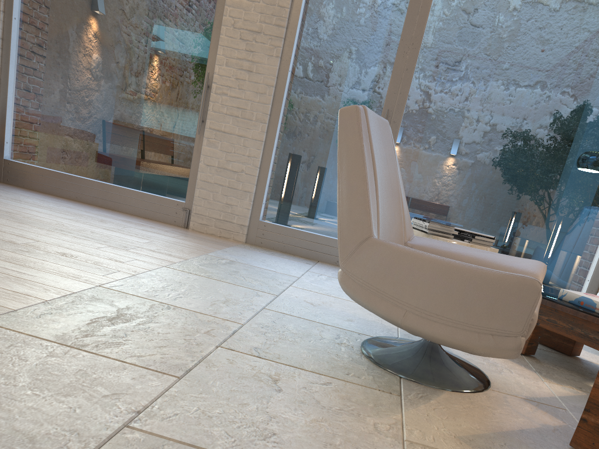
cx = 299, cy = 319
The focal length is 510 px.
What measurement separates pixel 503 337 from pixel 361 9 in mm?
3540

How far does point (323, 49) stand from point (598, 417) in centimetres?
369

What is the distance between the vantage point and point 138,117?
460cm

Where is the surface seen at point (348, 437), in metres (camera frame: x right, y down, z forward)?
(0.14, 0.33, 1.44)

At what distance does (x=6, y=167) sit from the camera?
487 cm

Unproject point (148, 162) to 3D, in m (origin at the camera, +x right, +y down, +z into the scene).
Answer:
(-1.38, -1.44, 4.68)

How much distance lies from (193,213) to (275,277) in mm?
1593

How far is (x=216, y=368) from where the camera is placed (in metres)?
1.71

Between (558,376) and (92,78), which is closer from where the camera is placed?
(558,376)

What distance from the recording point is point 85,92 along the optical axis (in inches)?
182

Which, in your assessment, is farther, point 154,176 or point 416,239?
point 154,176

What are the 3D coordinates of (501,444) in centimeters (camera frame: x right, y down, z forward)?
(64, 40, 163)

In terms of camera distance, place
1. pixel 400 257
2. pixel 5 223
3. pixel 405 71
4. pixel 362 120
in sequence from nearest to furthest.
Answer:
pixel 400 257 < pixel 362 120 < pixel 5 223 < pixel 405 71

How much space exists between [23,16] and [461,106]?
3.94 m

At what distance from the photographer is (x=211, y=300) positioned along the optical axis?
251cm

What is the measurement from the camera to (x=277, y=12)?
4.11 meters

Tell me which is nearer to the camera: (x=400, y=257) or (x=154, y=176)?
(x=400, y=257)

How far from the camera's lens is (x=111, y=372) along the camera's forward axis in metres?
1.51

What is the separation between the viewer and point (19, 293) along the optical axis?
199 centimetres

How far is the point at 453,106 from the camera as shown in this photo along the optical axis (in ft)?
13.6

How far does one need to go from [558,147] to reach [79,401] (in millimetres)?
4131

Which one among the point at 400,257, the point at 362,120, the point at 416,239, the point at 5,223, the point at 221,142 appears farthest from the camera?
the point at 221,142

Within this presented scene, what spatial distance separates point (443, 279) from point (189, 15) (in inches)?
152
